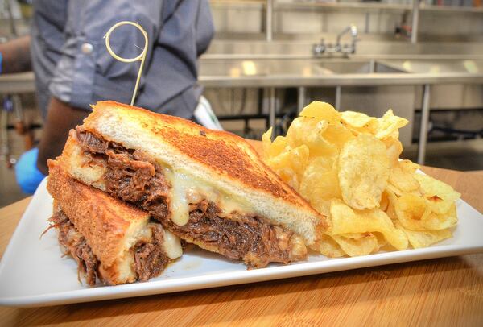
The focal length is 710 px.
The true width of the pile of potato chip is 4.7 inches.
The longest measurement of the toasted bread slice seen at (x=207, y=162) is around 5.7 inches.
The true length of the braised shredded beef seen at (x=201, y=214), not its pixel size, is 5.3 inches.
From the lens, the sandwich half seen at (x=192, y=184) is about 15.3 inches away.
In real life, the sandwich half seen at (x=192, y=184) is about 5.7 inches long.
